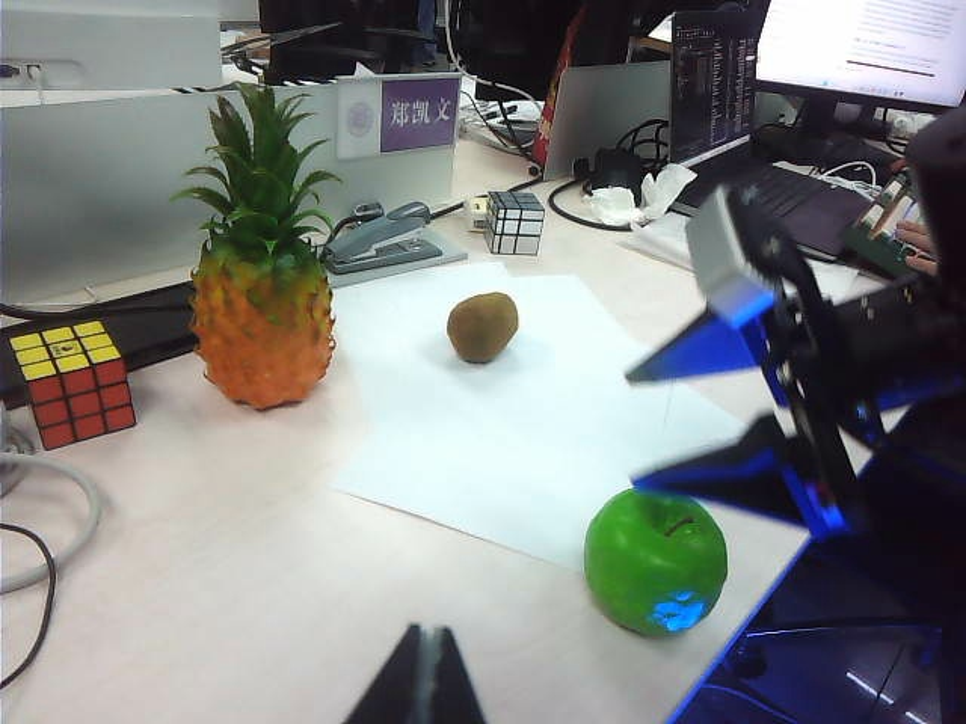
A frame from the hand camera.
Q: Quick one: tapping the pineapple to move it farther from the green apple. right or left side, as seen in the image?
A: right
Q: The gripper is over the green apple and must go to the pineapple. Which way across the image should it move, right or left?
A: left
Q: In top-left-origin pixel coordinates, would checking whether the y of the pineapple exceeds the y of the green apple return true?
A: no
